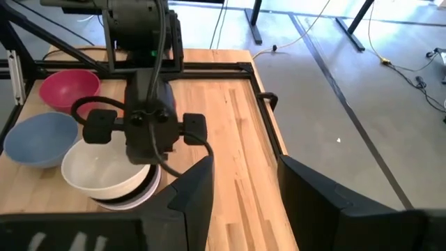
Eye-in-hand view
Prompt: How much should the claw move across and up or down to aim at the white bowl near <98, 174> in mm?
Response: Left by 254 millimetres, down by 177 millimetres

Prompt: remaining end effector advance to the white bowl near <98, 174> in mm?
Response: ~267 millimetres

